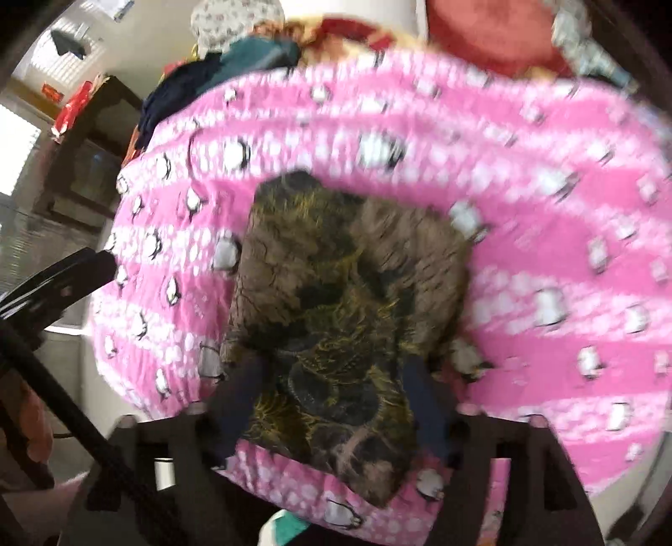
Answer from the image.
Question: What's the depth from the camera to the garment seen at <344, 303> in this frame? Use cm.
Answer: Maybe 21.3 centimetres.

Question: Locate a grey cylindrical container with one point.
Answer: This photo doesn't show any grey cylindrical container.

